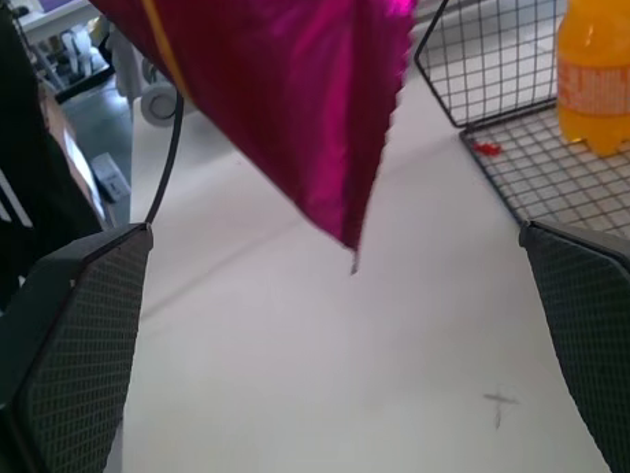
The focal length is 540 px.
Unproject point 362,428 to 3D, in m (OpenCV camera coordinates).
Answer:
(0.022, 0.090, 0.260)

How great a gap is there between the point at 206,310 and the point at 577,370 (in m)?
0.286

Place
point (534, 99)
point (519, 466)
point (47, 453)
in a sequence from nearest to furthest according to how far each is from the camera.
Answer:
point (47, 453) → point (519, 466) → point (534, 99)

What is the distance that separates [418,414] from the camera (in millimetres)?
257

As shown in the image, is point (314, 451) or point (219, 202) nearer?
point (314, 451)

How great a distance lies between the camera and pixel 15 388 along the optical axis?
57 millimetres

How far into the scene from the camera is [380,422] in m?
0.259

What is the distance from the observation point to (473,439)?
24.2cm

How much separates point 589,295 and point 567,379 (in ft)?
0.053

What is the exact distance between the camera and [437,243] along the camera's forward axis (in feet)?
1.113

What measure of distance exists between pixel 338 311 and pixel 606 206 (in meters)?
0.171

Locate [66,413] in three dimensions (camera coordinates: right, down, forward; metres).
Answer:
(-0.030, 0.022, 0.065)

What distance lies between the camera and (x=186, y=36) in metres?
0.128

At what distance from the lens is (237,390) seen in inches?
11.61

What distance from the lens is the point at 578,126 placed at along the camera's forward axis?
0.356 metres

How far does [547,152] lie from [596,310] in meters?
0.329

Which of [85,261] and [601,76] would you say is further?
[601,76]

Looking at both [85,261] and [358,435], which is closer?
[85,261]

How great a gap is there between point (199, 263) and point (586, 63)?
0.281m

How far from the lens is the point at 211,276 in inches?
14.69

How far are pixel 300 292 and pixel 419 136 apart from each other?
0.176 metres

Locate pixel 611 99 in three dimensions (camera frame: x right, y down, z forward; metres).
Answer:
(0.179, -0.083, 0.327)

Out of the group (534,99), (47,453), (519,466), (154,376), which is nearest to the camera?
(47,453)
